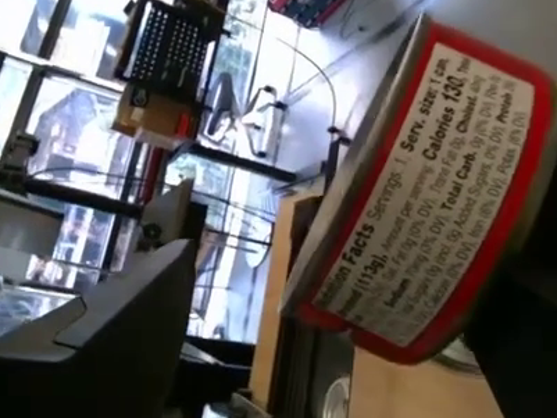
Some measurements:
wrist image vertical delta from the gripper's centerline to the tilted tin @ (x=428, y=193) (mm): 26 up
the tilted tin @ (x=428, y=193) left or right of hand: right
